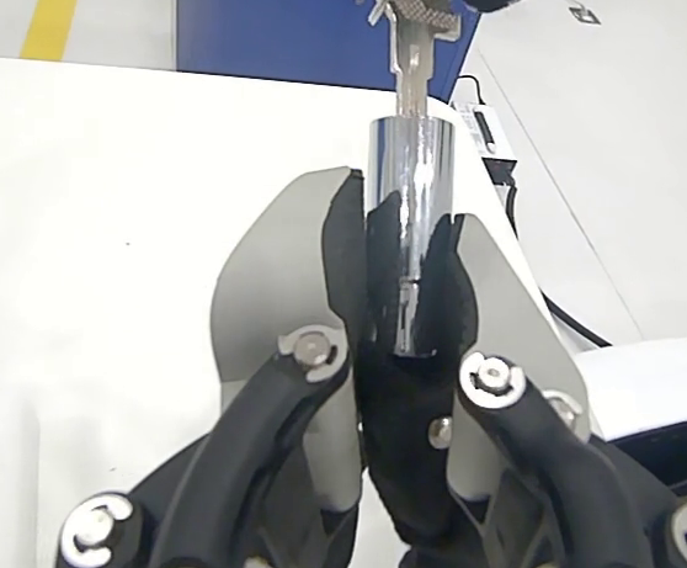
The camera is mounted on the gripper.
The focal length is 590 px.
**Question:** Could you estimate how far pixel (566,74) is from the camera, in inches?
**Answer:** ~82.0 in

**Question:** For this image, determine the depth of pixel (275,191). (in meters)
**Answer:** ~0.533 m

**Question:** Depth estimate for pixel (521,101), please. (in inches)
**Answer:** ~75.0 in

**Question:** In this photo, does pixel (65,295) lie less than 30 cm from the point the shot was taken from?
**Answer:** No

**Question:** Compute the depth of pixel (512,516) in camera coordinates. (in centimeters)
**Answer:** ~8.2 cm

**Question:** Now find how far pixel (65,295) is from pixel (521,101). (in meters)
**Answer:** ~1.786 m

